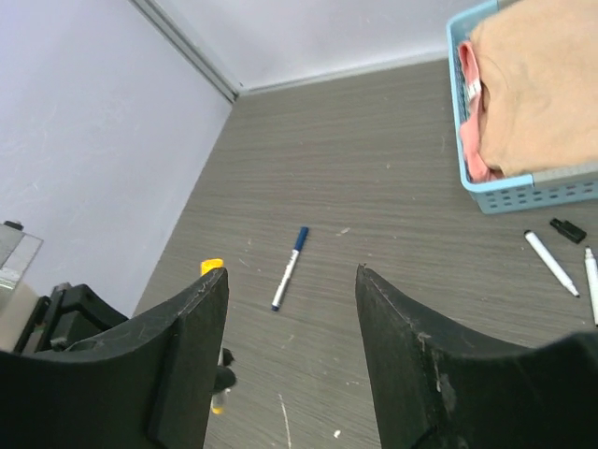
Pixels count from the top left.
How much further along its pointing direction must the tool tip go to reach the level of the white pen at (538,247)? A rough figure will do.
approx. 6in

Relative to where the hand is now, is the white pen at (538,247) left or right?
right

